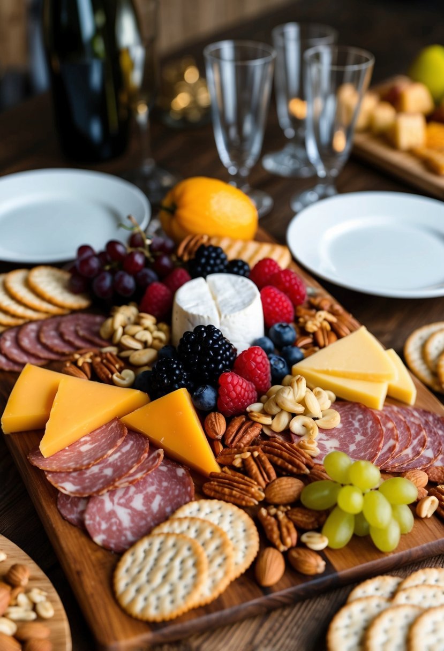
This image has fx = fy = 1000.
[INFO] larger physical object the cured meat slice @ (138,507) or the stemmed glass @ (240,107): The stemmed glass.
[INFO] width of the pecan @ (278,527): 17 millimetres.
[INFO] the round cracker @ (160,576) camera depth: 548 millimetres.
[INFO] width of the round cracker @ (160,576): 54 millimetres.
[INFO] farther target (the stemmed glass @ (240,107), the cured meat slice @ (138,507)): The stemmed glass.
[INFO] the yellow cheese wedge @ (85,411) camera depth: 636 millimetres.
